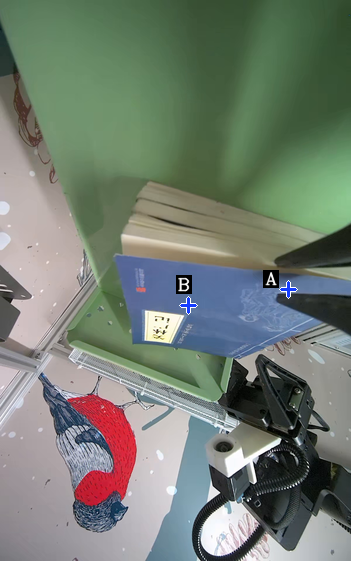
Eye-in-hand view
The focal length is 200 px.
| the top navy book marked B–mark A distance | 5.8 cm |
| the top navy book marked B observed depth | 13.5 cm |
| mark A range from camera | 10.2 cm |
